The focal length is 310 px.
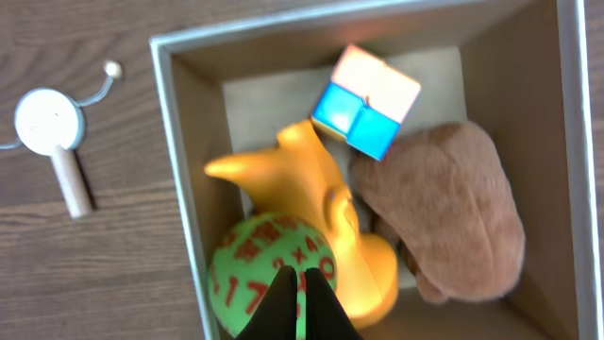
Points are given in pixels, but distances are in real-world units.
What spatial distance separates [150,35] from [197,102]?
0.351 ft

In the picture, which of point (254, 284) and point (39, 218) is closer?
point (254, 284)

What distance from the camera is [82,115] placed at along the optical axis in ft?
0.80

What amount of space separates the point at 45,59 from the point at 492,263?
340 mm

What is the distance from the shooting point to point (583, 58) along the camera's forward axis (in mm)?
130

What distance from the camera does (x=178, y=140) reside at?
144 mm

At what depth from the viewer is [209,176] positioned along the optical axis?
0.18 meters

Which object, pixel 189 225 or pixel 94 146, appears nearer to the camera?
pixel 189 225

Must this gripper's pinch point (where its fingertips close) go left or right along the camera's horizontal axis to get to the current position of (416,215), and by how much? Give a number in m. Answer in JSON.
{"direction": "right", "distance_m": 0.063}

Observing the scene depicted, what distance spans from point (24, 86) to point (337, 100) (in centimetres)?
25.3

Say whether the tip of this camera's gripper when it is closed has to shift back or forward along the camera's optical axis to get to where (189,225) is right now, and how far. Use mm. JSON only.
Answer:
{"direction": "forward", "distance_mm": 48}

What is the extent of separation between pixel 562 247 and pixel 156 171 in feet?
0.88

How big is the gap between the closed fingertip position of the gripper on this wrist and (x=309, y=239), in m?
0.04

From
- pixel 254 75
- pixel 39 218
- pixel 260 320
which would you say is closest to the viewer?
pixel 260 320

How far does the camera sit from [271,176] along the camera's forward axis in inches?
7.03

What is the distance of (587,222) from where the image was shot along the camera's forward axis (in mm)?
137

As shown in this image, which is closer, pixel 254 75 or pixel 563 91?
pixel 563 91

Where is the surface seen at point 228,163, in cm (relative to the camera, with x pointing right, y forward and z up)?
(-4.1, 17.1, 0.4)

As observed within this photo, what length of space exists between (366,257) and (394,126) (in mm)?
81

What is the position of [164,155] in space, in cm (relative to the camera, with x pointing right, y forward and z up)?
(-11.0, 24.4, 1.2)

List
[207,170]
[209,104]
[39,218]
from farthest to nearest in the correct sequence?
[39,218] → [209,104] → [207,170]

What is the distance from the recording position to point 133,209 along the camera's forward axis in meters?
0.25

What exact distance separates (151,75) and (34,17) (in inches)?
4.02

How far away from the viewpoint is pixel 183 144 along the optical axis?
14.7 centimetres

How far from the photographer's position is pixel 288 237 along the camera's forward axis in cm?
13.6

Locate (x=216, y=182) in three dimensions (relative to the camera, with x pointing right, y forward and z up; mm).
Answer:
(-53, 189, -7)

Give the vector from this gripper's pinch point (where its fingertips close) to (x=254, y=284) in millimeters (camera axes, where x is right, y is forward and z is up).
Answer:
(-18, 23, -10)
